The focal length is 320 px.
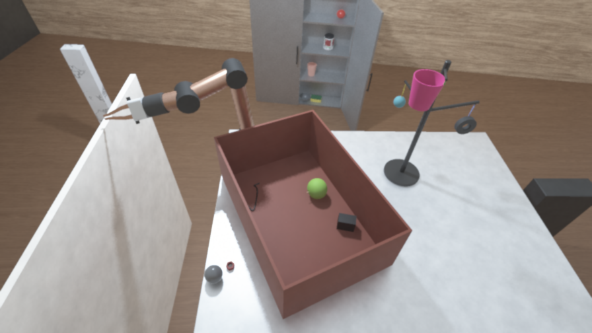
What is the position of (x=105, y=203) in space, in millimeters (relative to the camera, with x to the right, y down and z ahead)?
(-636, 124, 1062)

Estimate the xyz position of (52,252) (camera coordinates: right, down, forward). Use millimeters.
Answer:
(-625, 220, 818)

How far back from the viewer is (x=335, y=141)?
3.750 feet

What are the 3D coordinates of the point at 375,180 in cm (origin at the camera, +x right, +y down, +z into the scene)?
(32.7, 5.8, 130.9)

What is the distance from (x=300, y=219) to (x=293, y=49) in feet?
5.994

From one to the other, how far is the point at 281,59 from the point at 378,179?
1.713 m

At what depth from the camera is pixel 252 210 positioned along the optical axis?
3.866 feet

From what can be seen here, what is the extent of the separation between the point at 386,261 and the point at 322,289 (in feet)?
0.774

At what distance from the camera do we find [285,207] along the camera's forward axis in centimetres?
119.8

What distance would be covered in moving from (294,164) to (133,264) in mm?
757

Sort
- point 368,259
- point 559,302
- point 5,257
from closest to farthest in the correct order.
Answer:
point 368,259
point 559,302
point 5,257

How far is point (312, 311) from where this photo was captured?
0.952m

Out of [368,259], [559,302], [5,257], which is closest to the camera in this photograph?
[368,259]

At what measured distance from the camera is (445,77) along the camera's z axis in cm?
84.5

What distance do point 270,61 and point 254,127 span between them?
1690mm

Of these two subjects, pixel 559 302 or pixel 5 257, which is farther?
pixel 5 257

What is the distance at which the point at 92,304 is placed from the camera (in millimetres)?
991

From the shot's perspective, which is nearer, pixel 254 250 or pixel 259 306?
pixel 259 306

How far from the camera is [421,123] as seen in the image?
1133 mm

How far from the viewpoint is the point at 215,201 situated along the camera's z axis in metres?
2.214

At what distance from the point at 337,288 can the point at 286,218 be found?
12.41 inches

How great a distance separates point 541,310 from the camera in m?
0.978
